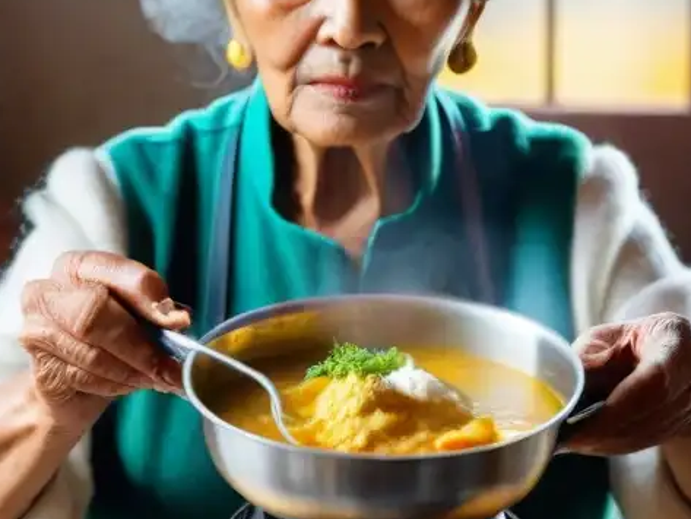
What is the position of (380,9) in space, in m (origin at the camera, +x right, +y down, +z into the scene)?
(0.04, -0.25, 1.92)

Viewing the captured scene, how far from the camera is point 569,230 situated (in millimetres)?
2183

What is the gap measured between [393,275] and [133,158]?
12.9 inches

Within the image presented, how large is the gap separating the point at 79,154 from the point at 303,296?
301 millimetres

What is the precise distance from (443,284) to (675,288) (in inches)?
10.5

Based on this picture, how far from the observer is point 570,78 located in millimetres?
3632

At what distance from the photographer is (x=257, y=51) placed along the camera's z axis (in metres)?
2.00

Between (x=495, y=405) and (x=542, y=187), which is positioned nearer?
(x=495, y=405)

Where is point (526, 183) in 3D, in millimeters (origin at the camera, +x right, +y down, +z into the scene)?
(212, -89, 2202)

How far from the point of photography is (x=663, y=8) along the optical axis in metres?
3.61

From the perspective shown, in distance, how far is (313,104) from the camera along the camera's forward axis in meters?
1.94

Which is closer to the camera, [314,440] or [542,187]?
[314,440]

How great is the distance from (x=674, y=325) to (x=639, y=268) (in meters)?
0.46

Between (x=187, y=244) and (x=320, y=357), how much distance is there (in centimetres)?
53

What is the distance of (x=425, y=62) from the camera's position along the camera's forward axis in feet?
6.41

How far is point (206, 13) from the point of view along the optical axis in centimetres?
296

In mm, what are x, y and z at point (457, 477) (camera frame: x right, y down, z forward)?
(82, 158, 1367)

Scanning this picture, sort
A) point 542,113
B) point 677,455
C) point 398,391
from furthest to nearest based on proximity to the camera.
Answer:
point 542,113 → point 677,455 → point 398,391

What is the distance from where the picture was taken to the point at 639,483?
206 cm

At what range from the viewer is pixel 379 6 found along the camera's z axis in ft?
6.29

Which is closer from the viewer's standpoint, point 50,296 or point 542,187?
point 50,296

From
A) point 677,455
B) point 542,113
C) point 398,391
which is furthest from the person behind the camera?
point 542,113

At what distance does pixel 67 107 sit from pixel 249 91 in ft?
4.11
